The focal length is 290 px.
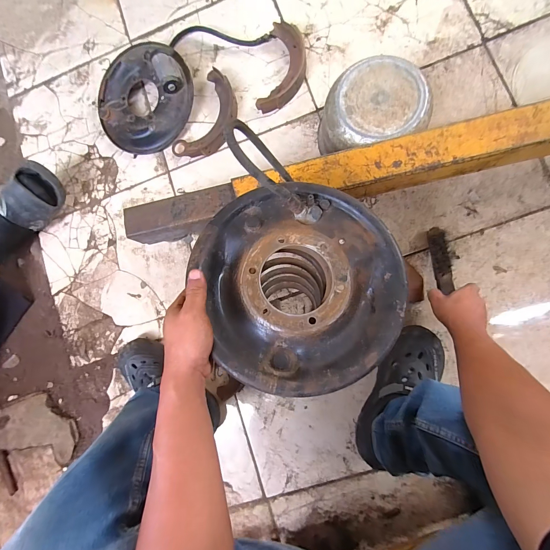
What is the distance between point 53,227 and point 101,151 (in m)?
0.245

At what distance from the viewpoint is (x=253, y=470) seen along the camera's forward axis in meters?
0.638

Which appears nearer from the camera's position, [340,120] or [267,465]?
[340,120]

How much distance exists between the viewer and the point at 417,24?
668mm

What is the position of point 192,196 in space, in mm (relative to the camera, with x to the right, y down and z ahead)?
(-159, -151, 552)

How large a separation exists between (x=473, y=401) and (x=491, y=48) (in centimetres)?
75.9

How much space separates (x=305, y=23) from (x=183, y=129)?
396 mm

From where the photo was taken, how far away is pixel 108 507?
306 mm

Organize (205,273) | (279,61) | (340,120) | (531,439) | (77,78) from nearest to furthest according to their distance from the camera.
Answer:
(531,439), (205,273), (340,120), (279,61), (77,78)

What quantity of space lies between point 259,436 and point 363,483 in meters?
0.237

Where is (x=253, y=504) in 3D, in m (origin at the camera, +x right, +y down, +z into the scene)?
(-0.049, 0.506, 0.636)

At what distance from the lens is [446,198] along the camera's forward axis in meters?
0.634

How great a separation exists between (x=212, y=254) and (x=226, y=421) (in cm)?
46.2

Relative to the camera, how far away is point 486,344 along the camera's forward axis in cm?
37.8

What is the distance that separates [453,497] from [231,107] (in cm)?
97.1

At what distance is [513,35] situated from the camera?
631mm

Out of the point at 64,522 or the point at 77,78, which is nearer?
the point at 64,522

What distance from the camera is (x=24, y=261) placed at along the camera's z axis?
777 millimetres

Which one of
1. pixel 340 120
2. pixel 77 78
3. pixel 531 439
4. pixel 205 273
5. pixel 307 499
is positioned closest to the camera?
pixel 531 439

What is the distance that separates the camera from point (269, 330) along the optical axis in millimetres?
351

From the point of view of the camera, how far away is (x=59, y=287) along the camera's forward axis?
76.1 cm

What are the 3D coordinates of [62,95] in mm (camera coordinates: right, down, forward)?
(-586, -495, 796)

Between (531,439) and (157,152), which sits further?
(157,152)
